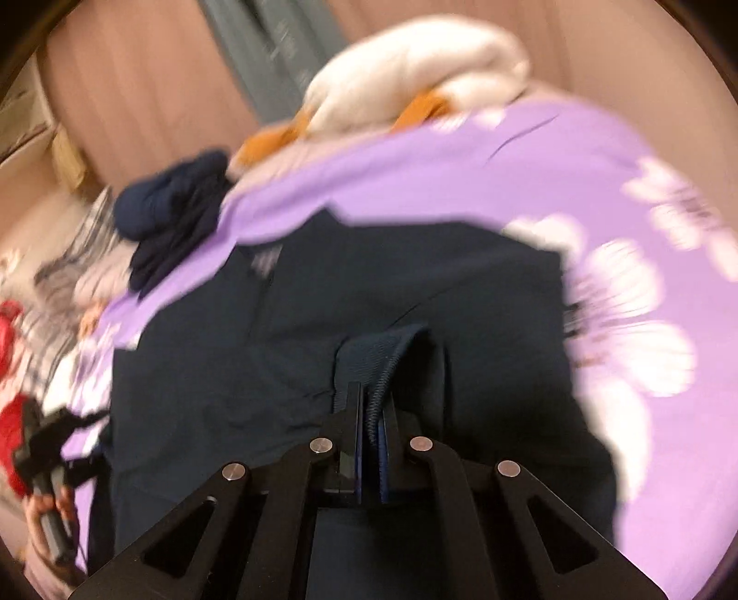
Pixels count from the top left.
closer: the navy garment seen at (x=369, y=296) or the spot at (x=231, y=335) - the navy garment seen at (x=369, y=296)
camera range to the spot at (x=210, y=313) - 334 mm
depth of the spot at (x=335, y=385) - 194 mm
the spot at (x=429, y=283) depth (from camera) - 222 mm
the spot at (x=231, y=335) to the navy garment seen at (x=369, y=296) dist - 164 mm
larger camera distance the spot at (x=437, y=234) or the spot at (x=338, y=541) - the spot at (x=437, y=234)
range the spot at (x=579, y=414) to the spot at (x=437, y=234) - 209 mm
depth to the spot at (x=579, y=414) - 121 mm
